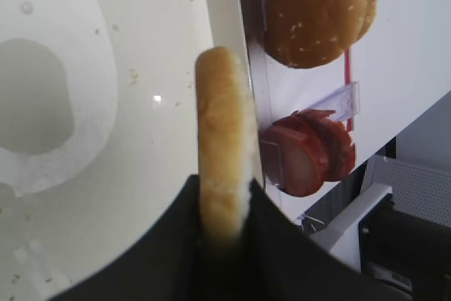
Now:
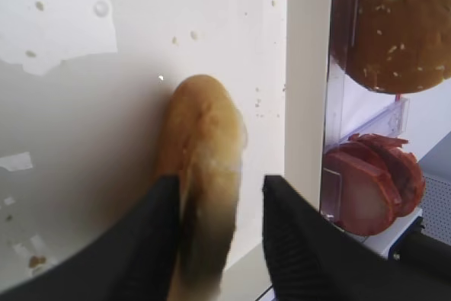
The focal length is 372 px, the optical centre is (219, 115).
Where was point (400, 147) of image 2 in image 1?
[329, 117]
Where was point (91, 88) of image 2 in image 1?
[25, 72]
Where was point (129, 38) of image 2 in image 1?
[56, 32]
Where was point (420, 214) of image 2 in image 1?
[389, 191]
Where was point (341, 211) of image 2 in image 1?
[284, 177]
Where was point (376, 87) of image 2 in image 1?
[291, 63]
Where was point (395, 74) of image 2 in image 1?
[301, 49]
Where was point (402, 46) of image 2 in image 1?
[300, 25]
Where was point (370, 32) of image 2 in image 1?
[275, 16]
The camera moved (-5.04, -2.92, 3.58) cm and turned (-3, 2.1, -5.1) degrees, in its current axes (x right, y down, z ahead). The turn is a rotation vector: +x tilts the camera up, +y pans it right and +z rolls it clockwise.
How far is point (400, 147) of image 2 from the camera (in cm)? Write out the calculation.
Match in image 1: (329, 117)
Lens distortion: small
Without the rotation = (329, 117) rotated by (3, -2.1, 5.1) degrees = (315, 107)
Disparity in x = 315 - 400 = -85 px
Pixels from centre = 315 - 219 = 96 px
Depth = (focal length × move right - pixels from centre × move ahead) / disparity = (372 × (-5.04) - 96 × 3.58) / (-85) = (-1874.88 - 343.68) / (-85) = -2218.56 / (-85) = 26.1 cm
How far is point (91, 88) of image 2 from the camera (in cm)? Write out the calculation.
Match in image 1: (25, 72)
Lens distortion: small
Without the rotation = (25, 72) rotated by (3, -2.1, 5.1) degrees = (11, 33)
Disparity in x = 11 - 91 = -80 px
Pixels from centre = 11 - 219 = -208 px
Depth = (focal length × move right - pixels from centre × move ahead) / disparity = (372 × (-5.04) - (-208) × 3.58) / (-80) = (-1874.88 - (-744.64)) / (-80) = -1130.24 / (-80) = 14.1 cm
